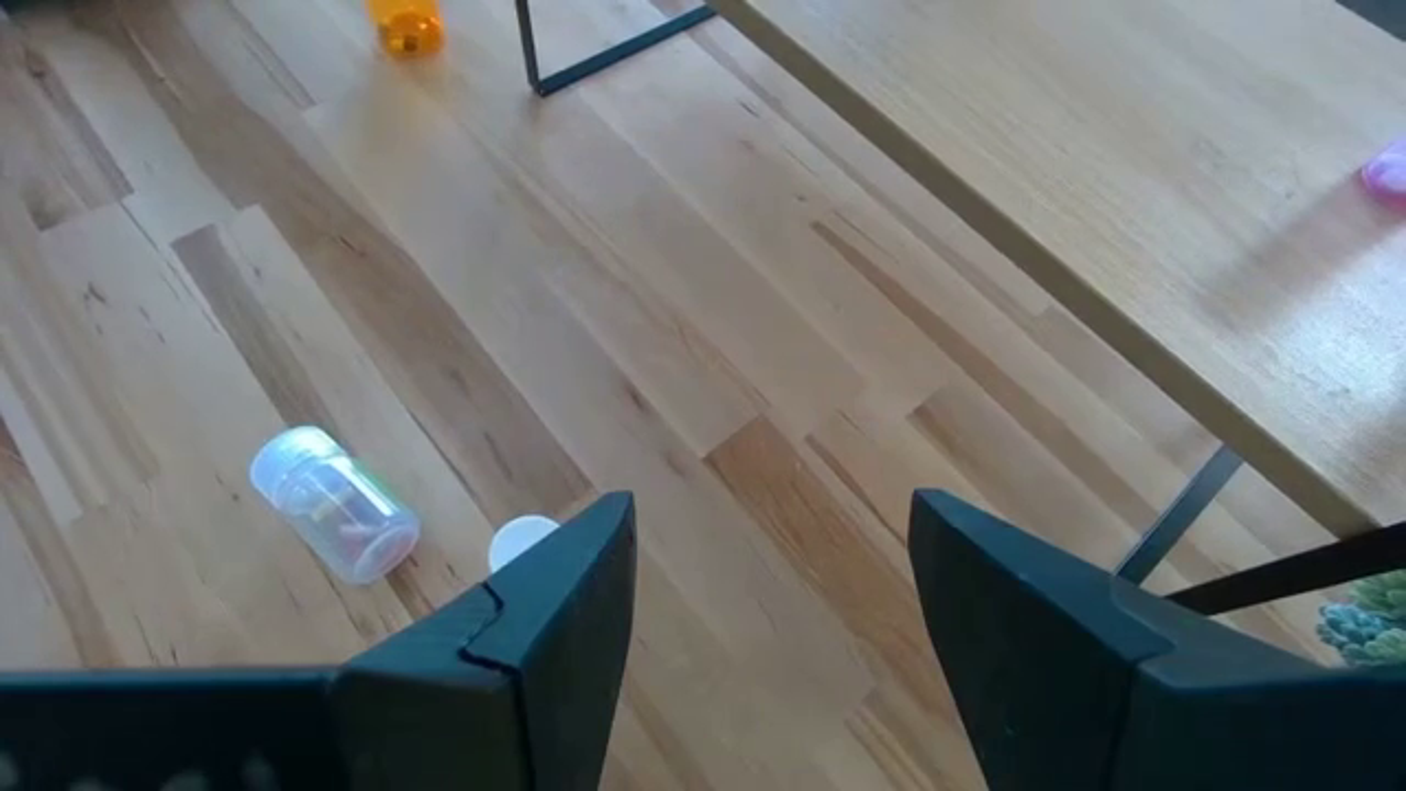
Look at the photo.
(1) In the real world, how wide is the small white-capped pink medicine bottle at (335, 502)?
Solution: 3.3 centimetres
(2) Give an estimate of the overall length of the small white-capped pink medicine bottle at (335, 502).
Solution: 6.6 centimetres
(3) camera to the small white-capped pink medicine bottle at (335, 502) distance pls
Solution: 26.8 centimetres
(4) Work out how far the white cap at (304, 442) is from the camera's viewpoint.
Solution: 27.5 centimetres
